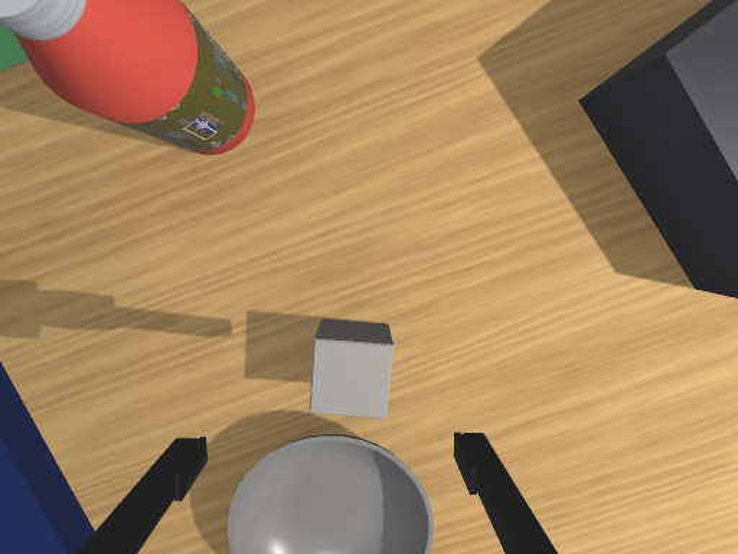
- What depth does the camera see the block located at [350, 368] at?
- approx. 20.9 cm
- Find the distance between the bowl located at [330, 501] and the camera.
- approx. 26.5 cm
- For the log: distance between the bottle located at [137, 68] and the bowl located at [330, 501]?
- approx. 26.7 cm
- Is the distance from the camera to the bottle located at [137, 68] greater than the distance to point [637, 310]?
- no
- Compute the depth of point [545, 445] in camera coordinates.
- approx. 26.5 cm
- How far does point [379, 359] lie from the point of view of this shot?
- approx. 20.8 cm
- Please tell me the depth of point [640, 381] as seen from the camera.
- approx. 25.9 cm
